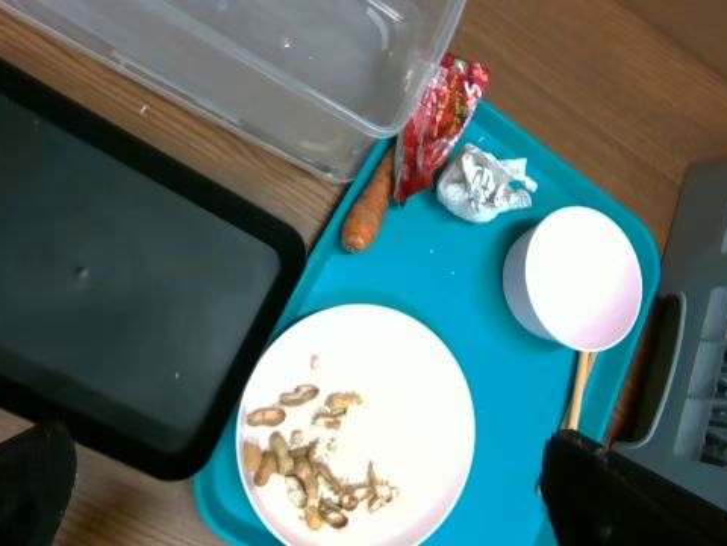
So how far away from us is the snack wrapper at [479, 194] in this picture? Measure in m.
0.387 m
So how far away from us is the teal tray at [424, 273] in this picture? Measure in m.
0.414 m
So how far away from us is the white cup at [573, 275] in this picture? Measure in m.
0.438 m
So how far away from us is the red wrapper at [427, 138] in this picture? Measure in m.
0.403 m
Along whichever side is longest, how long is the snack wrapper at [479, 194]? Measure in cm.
7.5 cm
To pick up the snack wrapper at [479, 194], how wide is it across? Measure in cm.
5.3 cm
